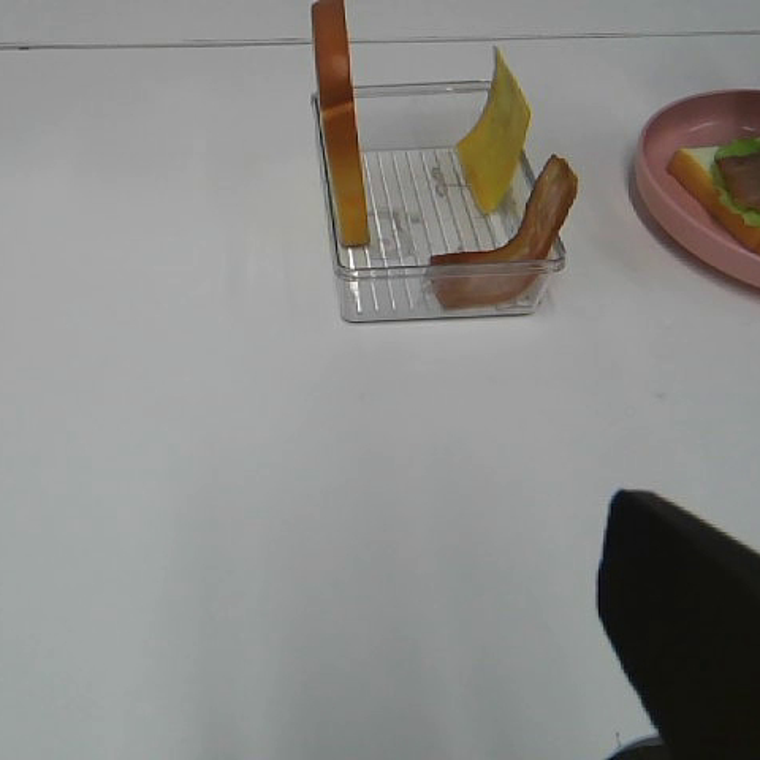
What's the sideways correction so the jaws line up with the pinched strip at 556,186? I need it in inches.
The sideways correction needed to align the end effector with the pinched strip at 556,186 is 6.3 in to the right.
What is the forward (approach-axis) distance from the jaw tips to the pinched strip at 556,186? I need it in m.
Along the tool axis, the pinched strip at 556,186 sits beyond the tool tip by 0.357 m.
